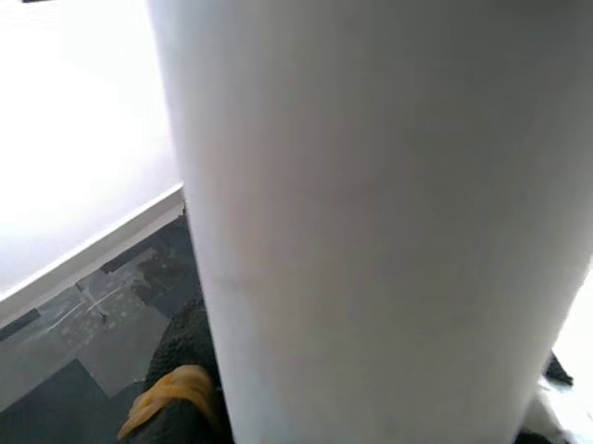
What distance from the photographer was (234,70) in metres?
0.04

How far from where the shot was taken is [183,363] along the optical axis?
0.219ft

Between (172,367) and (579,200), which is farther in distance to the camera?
(172,367)

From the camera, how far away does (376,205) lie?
44 millimetres

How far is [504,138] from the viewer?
0.133 feet

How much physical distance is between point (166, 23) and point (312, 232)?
31 millimetres

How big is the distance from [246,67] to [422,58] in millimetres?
19

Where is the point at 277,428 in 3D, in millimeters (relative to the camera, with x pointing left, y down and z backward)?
(4, 36, -64)

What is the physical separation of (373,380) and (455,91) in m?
0.04

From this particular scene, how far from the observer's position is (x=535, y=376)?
6.3 cm

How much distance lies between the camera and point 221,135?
0.05m

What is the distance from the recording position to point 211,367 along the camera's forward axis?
0.224ft

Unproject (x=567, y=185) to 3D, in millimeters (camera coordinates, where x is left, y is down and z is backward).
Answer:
(-32, -4, -44)

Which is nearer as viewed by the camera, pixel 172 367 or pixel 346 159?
pixel 346 159

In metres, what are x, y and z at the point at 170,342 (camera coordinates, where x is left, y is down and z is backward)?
(0.025, 0.023, -0.069)

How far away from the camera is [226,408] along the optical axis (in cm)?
6.8

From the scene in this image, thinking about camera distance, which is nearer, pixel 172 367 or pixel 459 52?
pixel 459 52

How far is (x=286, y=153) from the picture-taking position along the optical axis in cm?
4.3

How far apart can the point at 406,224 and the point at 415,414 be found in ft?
0.11
